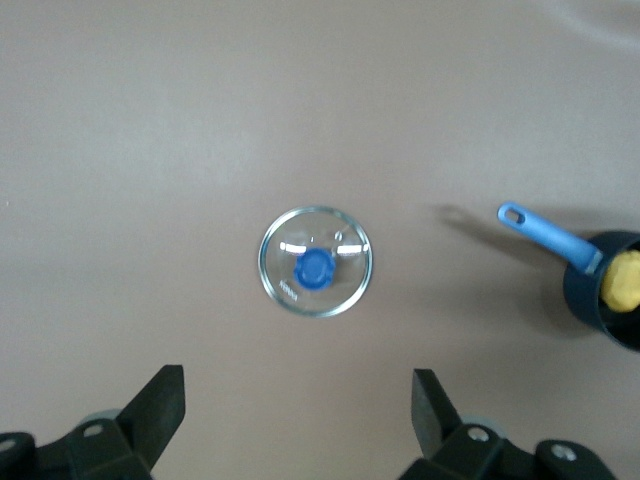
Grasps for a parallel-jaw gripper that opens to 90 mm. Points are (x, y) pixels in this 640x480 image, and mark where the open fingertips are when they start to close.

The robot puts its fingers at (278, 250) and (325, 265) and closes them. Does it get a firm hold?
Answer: No

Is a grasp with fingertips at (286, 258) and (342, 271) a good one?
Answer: Yes

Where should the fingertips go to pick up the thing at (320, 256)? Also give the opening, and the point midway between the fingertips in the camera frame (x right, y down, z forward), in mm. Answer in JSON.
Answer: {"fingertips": [[288, 264], [340, 267]], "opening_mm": 76, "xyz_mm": [-13, 32, 571]}

